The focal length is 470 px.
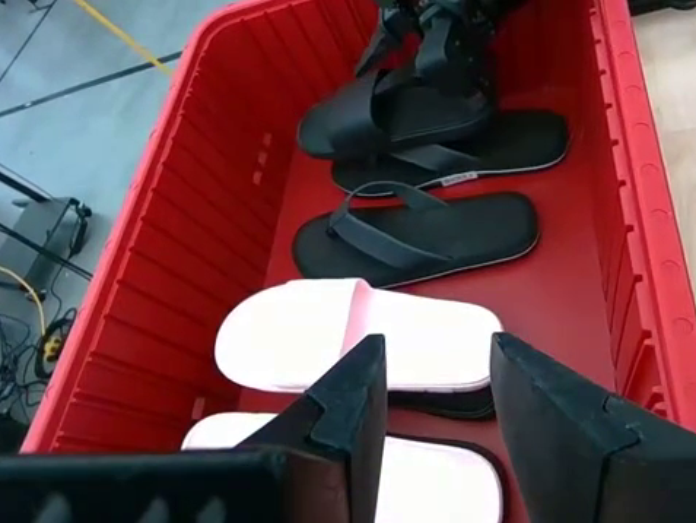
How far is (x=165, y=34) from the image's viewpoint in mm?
3194

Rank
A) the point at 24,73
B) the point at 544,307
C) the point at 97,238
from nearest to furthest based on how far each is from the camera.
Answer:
the point at 544,307
the point at 97,238
the point at 24,73

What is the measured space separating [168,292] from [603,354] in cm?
42.6

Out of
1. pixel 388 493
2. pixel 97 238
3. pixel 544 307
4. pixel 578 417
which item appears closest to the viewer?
pixel 578 417

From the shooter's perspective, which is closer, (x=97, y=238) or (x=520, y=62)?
(x=520, y=62)

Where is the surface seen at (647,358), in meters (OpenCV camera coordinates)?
(0.161, 0.052, 0.238)

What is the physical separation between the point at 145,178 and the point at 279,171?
220 mm

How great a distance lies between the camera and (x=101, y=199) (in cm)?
262.8

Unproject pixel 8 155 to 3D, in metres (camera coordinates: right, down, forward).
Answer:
(-2.327, -0.727, 3.478)

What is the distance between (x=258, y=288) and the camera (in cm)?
62.2

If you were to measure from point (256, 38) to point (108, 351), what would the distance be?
38.8cm

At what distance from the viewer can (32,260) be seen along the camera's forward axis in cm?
249.1

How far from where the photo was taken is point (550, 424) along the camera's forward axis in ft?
0.23

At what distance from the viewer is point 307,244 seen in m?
0.60

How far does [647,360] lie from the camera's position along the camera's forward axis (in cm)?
23.8

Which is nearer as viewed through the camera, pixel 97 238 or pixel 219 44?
pixel 219 44

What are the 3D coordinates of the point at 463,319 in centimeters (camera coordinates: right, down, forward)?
(10.4, 5.2, 41.4)

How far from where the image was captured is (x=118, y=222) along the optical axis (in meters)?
0.47

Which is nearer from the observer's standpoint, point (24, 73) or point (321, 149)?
point (321, 149)

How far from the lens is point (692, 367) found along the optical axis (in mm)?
205

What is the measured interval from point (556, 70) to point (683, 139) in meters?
0.16

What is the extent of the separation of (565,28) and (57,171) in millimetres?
3240

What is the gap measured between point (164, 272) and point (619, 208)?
42.0 centimetres
